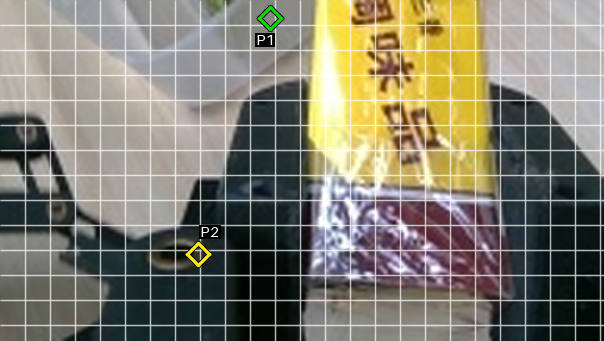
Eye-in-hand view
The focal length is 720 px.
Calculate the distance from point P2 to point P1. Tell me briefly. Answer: I'd say 21.3 centimeters.
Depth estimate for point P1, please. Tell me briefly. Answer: About 27.4 centimeters from the camera.
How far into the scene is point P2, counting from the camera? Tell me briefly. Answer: It's 7.1 centimeters away.
